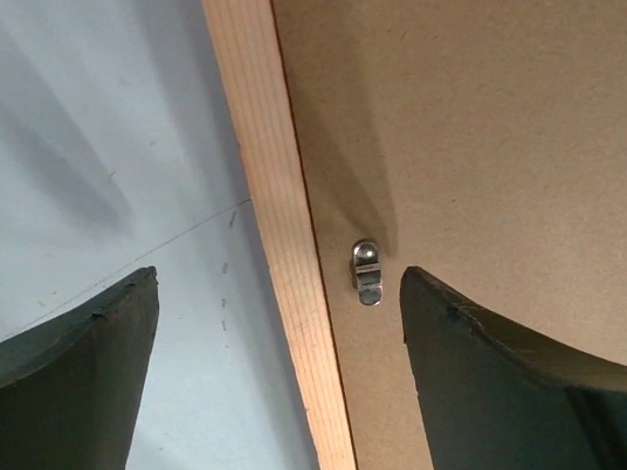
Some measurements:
tool tip to the small metal clip @ (366, 272) = 0.032 metres
depth at the moulding @ (275, 167) = 0.138 metres
